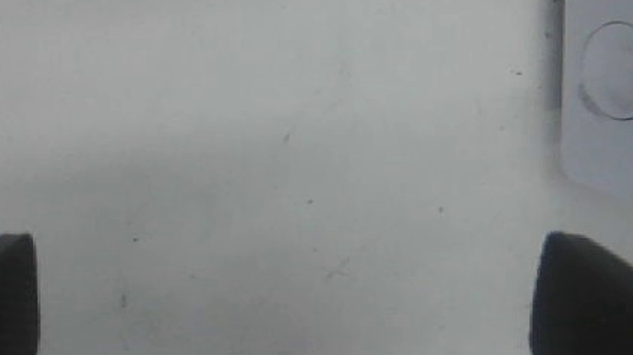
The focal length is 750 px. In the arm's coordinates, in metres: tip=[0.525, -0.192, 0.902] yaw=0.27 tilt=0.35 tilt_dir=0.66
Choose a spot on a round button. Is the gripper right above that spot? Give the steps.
Round button: at (621, 74)
Where the gripper would land: (137, 84)
Gap right in the image ≈ 0.170 m
Gap up in the image ≈ 0.003 m
Image right, in the arm's axes = (cos(yaw), sin(yaw)) = (cos(0.27), sin(0.27)) = (0.964, 0.267)
Image up, in the arm's axes = (-sin(yaw), cos(yaw)) = (-0.267, 0.964)
Move = gap right · image right + gap up · image up = 0.170 · (0.964, 0.267) + 0.003 · (-0.267, 0.964) = (0.163, 0.048) m
New position = tip + move = (0.525, -0.192) + (0.163, 0.048) = (0.688, -0.144) m
Length of the move = √(0.163² + 0.048²) = 0.170 m
Lined up (within 0.02 m)? 0.170 ≥ 0.02, so no
